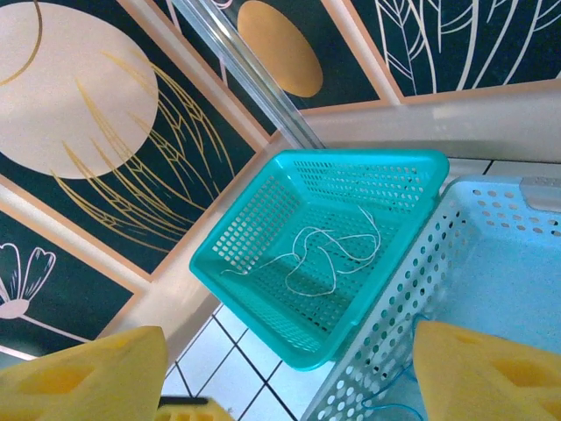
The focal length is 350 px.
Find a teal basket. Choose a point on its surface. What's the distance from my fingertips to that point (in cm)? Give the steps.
Where the fingertips would meet: pixel (287, 342), depth: about 9.3 cm
Teal basket: pixel (304, 189), depth: about 62.9 cm
Ahead = object depth - fingertip depth = 62.9 - 9.3 = 53.6 cm
Right of the fingertips: about 4.2 cm
Down from the fingertips: about -8.0 cm
Straight-line distance = sqrt(ahead^2 + right^2 + down^2) = sqrt(53.6^2 + 4.2^2 + (-8.0)^2) = 54.4 cm
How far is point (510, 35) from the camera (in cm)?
30.9
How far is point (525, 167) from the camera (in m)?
0.405
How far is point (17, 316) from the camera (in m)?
0.541
